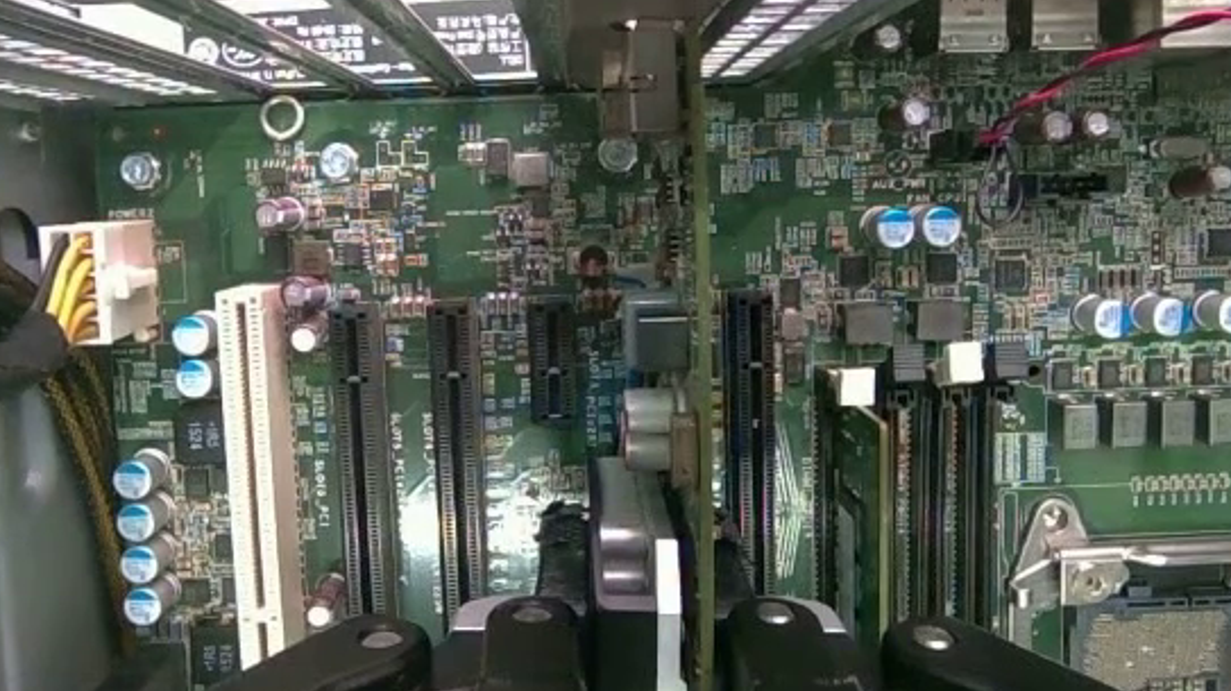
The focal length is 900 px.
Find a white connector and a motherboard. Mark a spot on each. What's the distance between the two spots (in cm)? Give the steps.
White connector: pixel (123, 245), depth ≈ 17.3 cm
Motherboard: pixel (1016, 374), depth ≈ 17.3 cm
Offset across the image ≈ 17.6 cm
Depth offset = 17.3 - 17.3 = 0.0 cm
Straight-line distance = √(offset across the image² + depth offset²) = √(17.6² + 0.0²) = 17.6 cm
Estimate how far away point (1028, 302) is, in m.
0.190
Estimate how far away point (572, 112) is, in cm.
18.6
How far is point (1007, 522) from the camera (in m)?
0.194
